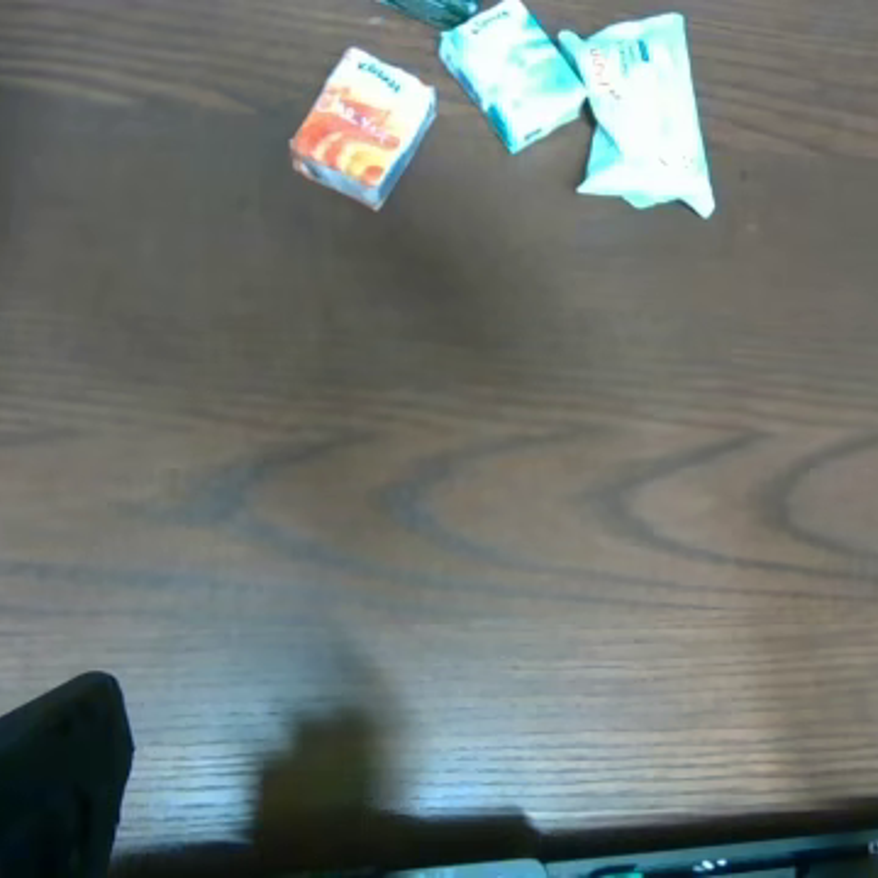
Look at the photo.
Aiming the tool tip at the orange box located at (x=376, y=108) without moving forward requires 0.067 meters to the left and 0.046 meters up.
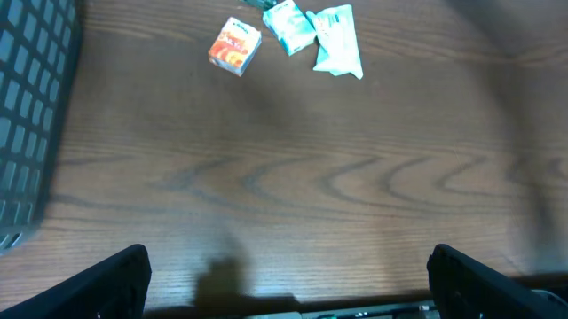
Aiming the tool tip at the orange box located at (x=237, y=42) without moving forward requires 0.070 meters to the left and 0.042 meters up.
